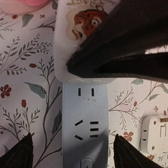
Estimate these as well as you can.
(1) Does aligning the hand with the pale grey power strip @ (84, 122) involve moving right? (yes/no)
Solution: Yes
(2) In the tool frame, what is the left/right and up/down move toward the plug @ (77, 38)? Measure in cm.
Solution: Right 0.2 centimeters; up 8.2 centimeters
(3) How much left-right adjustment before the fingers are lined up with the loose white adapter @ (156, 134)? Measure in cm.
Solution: Right 11.5 centimeters
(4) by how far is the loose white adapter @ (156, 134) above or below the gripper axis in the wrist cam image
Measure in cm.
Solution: Down 3.3 centimeters
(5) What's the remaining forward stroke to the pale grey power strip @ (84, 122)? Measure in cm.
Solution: 1.4 centimeters
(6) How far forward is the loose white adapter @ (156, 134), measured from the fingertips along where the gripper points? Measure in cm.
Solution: 2.1 centimeters
